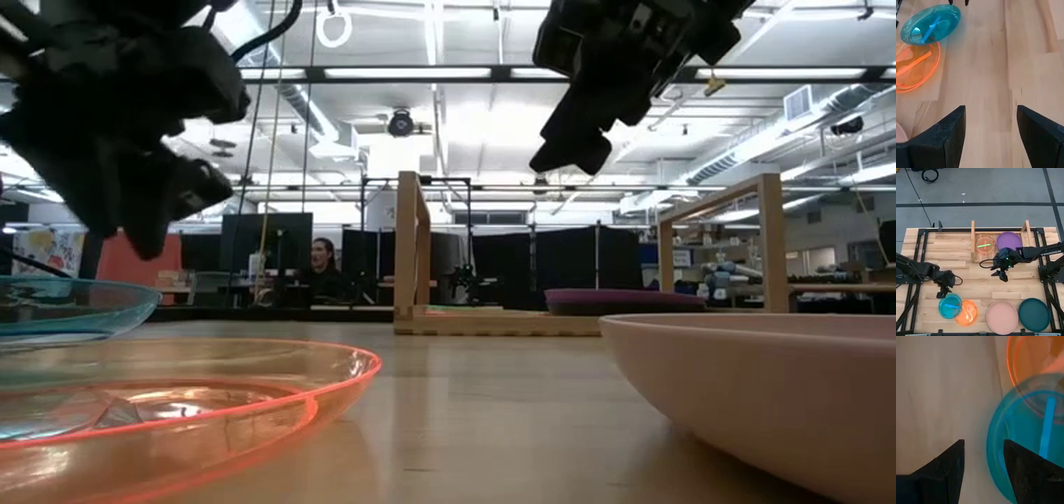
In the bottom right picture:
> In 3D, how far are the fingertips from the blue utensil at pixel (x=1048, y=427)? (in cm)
12.3 centimetres from the fingertips.
